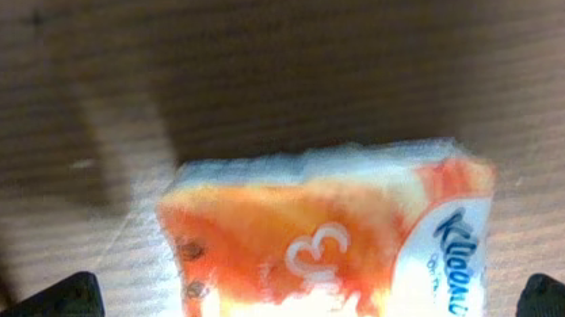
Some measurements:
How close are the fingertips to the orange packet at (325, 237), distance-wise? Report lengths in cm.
It's 1.7 cm.

